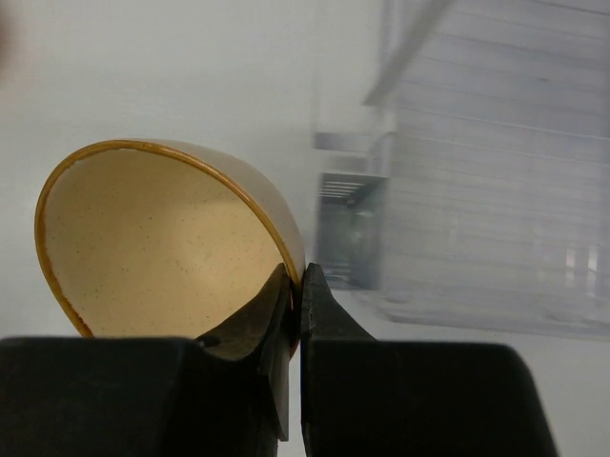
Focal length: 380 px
Report the point-to-point distance between the spot at pixel (531, 332) and the speckled tan bowl located at (152, 248). I need it in cm. Roughly is fine. Reply in plain English.
It's about 39 cm.
depth of the speckled tan bowl located at (152, 248)
I need it in cm. Roughly is fine. Reply in plain English.
It's about 18 cm away.
Is the spot at pixel (133, 189) nearer the camera than the spot at pixel (566, 114) is? Write 1 for yes and 0 for no.
1
the depth at the spot at pixel (531, 332)? I need it in cm. Roughly is fine. Reply in plain English.
That's 39 cm.
How far away does the spot at pixel (282, 322) sit from the point where this was shot? I need it in cm. Roughly is fine. Reply in plain English.
The camera is 9 cm from the spot at pixel (282, 322).
What's the depth of the spot at pixel (86, 156) in this frame? I need it in cm. Roughly is fine. Reply in plain English.
Depth: 13 cm.
What is the depth value of the spot at pixel (437, 54)? I need it in cm. Roughly is fine. Reply in plain English.
Close to 40 cm.
Taking 7 cm as the threshold, is the spot at pixel (160, 207) beyond it from the camera? Write 1 for yes and 0 for no.
1
